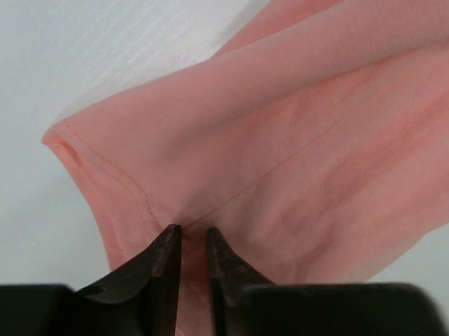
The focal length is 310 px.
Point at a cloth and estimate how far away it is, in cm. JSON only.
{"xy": [307, 141], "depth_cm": 12.3}
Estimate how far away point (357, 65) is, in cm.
11.0
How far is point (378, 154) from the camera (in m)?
0.121
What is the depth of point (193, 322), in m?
0.150
